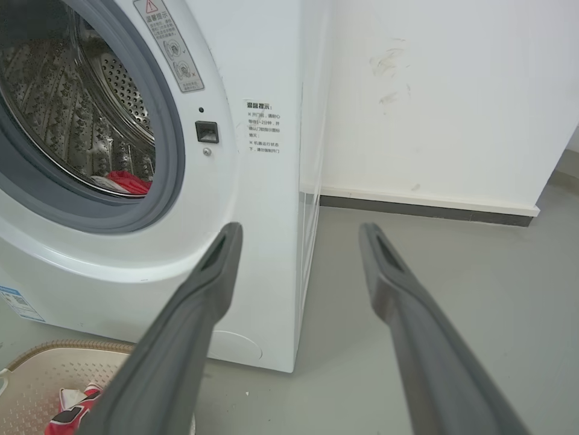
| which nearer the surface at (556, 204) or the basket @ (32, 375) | The basket @ (32, 375). |
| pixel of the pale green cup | Not visible. |
